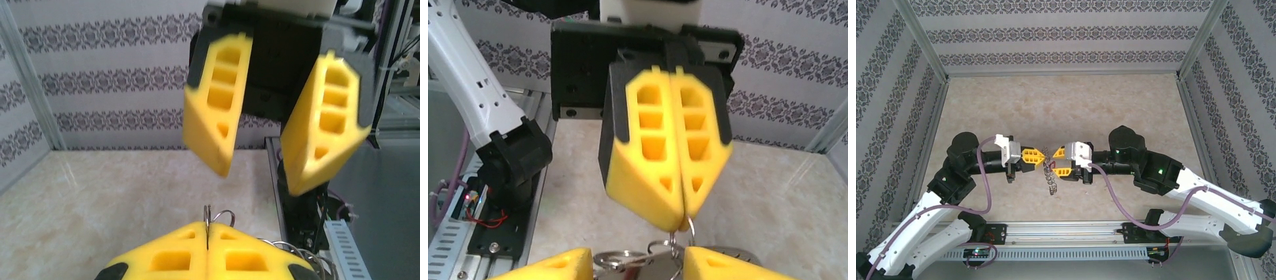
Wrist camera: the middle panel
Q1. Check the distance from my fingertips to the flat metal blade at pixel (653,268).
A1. approximately 3.5 centimeters

